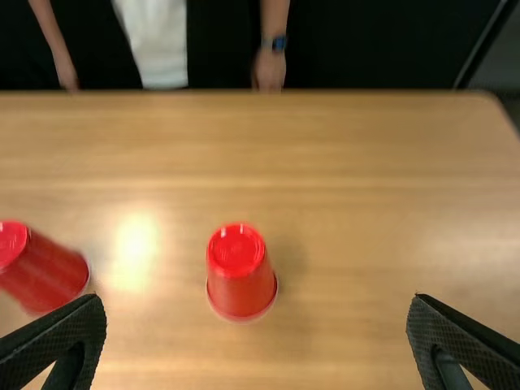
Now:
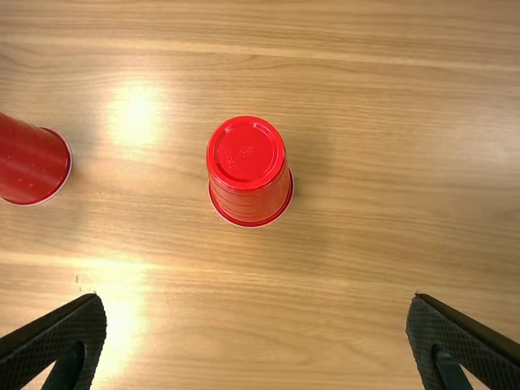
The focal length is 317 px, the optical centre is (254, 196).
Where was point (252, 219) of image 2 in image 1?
[244, 312]
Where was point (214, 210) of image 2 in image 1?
[211, 310]
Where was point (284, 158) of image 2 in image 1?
[265, 251]
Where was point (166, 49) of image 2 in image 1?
[171, 186]
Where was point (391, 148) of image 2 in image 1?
[353, 247]
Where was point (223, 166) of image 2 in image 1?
[218, 260]
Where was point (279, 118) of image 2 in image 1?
[262, 230]
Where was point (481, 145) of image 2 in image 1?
[424, 239]
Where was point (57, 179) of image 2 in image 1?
[76, 291]
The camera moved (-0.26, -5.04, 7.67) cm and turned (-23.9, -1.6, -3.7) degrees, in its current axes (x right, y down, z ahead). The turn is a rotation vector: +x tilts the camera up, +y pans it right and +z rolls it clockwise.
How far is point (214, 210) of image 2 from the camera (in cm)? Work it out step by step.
Match in image 1: (211, 310)
Lens distortion: small
Without the rotation = (211, 310) rotated by (23.9, 1.6, 3.7) degrees = (220, 171)
Shift in y = 171 - 210 = -39 px
Pixels from centre = 171 - 196 = -25 px
Depth = (focal length · move down - pixels from centre · move ahead) / shift = (317 · (-5.04) - (-25) · 7.67) / (-39) = (-1597.68 - (-191.75)) / (-39) = -1405.93 / (-39) = 36.0 cm
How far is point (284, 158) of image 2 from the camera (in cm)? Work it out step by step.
Match in image 1: (265, 251)
Lens distortion: small
Without the rotation = (265, 251) rotated by (23.9, 1.6, 3.7) degrees = (275, 118)
Shift in y = 118 - 158 = -40 px
Pixels from centre = 118 - 196 = -78 px
Depth = (focal length · move down - pixels from centre · move ahead) / shift = (317 · (-5.04) - (-78) · 7.67) / (-40) = (-1597.68 - (-598.26)) / (-40) = -999.42 / (-40) = 25.0 cm
